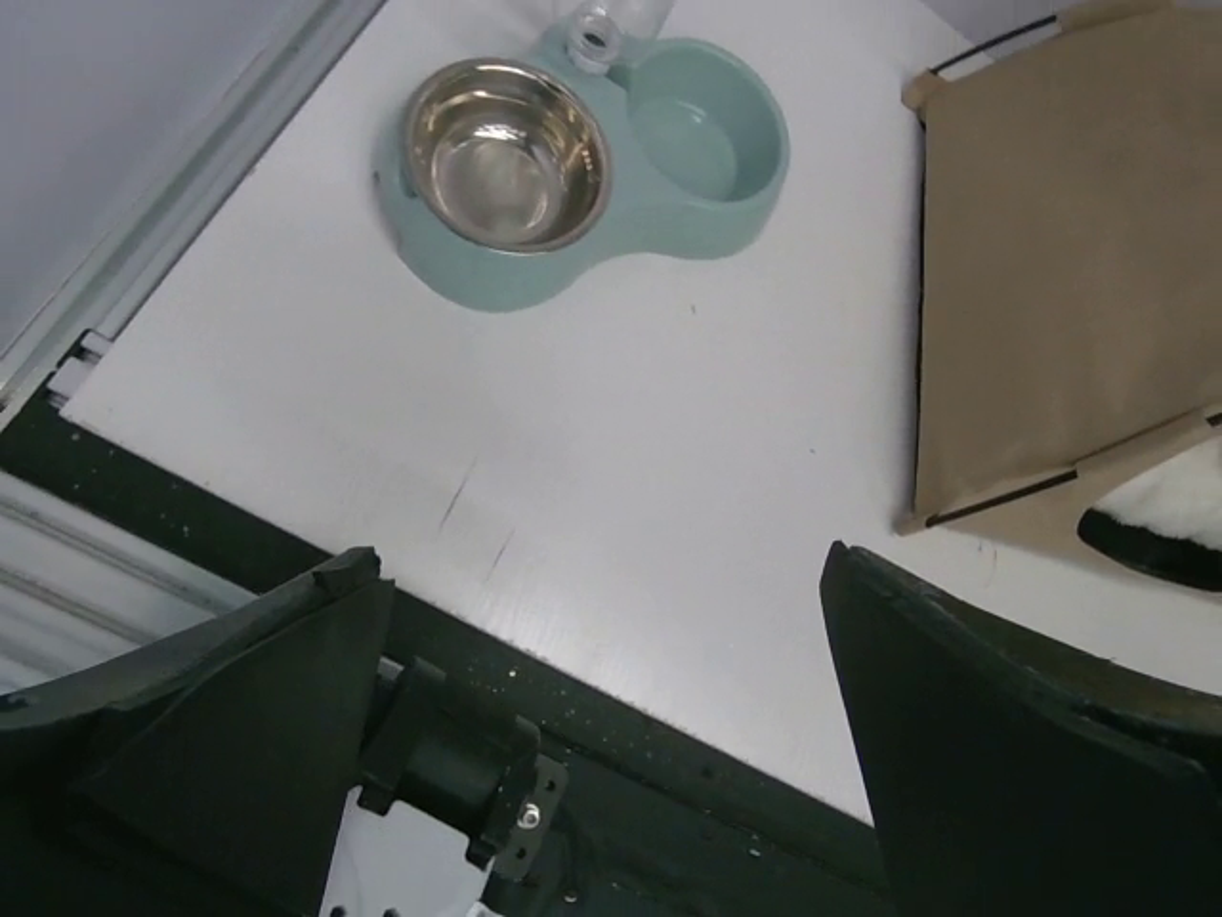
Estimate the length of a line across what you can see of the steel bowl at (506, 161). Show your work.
True size ≈ 12.9 cm
Edge pixels: (403, 156), (608, 156)
Size in pixels = 608 − 403 = 205 px
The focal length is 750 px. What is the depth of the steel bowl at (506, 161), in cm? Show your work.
Depth = focal length × true size ÷ size in pixels = 750 × 12.9 ÷ 205 = 47.2 cm
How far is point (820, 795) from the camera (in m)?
0.511
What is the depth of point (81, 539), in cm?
39.6
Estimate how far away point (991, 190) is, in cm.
57.7
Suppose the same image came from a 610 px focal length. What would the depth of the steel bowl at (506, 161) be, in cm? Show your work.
Depth = focal length × true size ÷ size in pixels = 610 × 12.9 ÷ 205 = 38.4 cm
